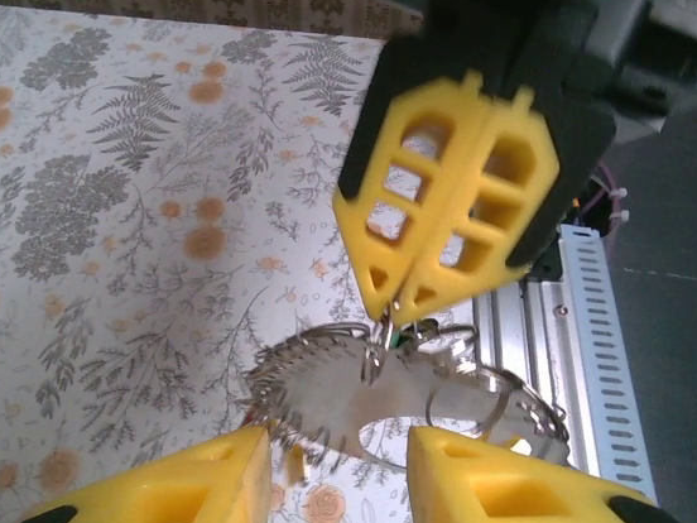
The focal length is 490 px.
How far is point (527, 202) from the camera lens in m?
0.111

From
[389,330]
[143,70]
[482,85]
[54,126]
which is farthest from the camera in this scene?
[143,70]

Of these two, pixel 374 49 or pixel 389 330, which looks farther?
pixel 374 49

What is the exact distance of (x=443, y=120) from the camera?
110 millimetres

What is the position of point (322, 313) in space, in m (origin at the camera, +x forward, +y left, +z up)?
(0.436, 0.023, -0.046)

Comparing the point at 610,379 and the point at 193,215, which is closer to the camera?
the point at 610,379

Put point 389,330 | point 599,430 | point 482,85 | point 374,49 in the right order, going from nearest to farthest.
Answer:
point 482,85 < point 389,330 < point 599,430 < point 374,49

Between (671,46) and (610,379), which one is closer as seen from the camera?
(671,46)

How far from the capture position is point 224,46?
24.76 inches

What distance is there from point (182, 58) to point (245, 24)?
0.154m

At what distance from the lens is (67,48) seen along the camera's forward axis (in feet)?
2.010

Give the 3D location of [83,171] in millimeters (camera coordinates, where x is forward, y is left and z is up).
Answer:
(508, 279, 95)

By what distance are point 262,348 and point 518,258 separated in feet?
1.076

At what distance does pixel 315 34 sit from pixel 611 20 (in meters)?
0.616

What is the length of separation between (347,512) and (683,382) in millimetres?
303

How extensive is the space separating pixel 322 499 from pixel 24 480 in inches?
8.68

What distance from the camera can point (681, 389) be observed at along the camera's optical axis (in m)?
0.416

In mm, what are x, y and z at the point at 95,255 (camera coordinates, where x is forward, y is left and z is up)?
(454, 239, 5)

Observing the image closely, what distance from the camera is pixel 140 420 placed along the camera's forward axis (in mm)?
377

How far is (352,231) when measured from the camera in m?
0.121

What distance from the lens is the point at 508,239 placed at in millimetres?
116

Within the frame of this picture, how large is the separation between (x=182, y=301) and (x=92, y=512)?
0.390 metres

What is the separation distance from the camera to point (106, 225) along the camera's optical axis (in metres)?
0.473
